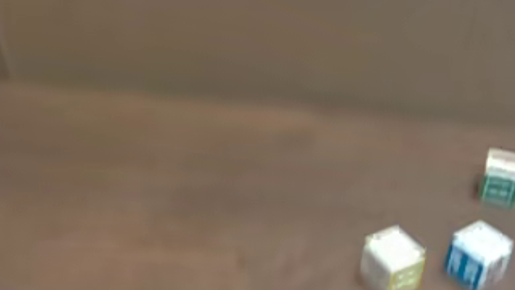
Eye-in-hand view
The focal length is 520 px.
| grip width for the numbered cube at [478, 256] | 41 mm |
